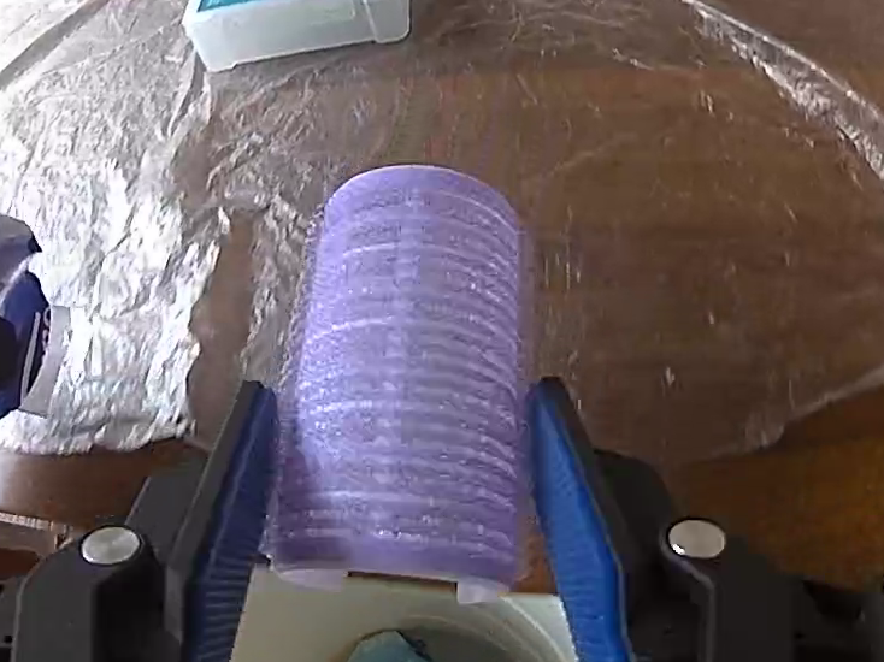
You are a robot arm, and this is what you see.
Prompt: How far away from the viewer does the purple hair roller sit, in centimetres?
Response: 11.4

Prompt: Quick check: the purple hair roller wider than 2 cm? Write 1 for yes and 0 for no.
Response: 1

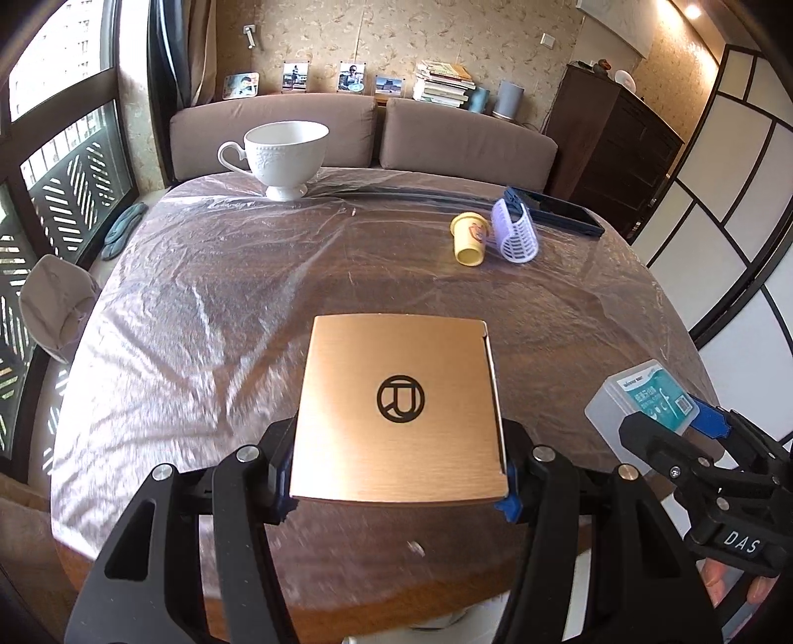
Prompt: How far away from the viewer does the white teacup sit, in centimetres?
Response: 22.3

Prompt: Quick check: the small yellow cup wider than 6 cm? Write 1 for yes and 0 for no.
Response: 0

